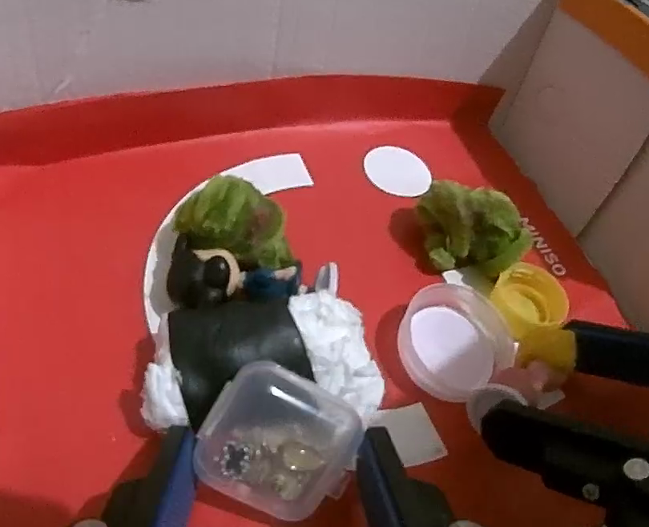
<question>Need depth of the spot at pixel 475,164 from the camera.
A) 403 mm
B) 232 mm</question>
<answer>B</answer>
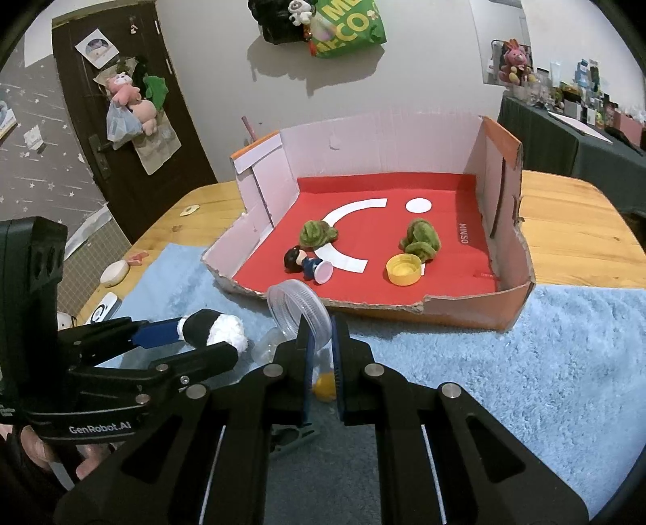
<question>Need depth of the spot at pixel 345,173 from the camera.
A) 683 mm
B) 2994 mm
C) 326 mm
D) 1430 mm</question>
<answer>C</answer>
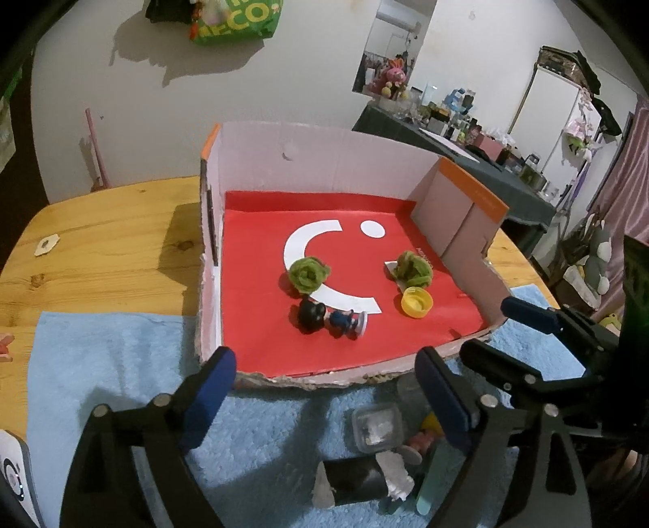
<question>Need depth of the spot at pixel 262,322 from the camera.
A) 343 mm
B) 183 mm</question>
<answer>B</answer>
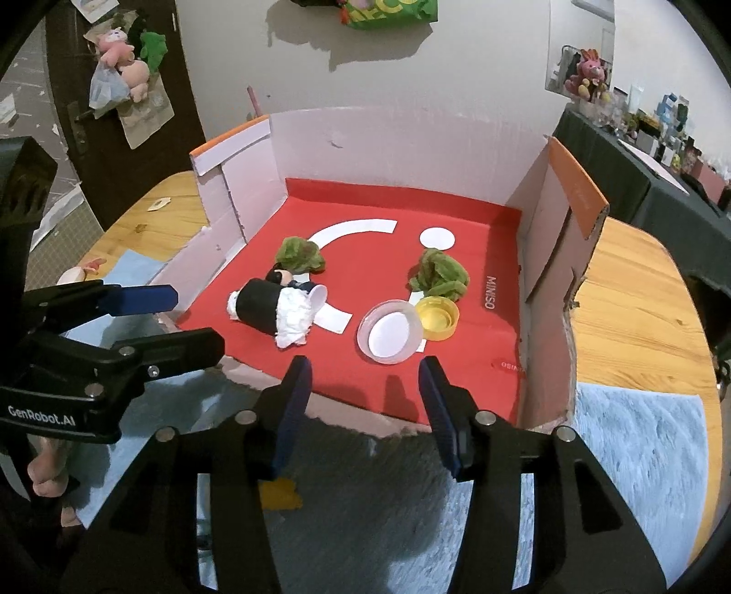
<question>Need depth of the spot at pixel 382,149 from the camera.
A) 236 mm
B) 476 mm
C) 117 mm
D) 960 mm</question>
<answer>A</answer>
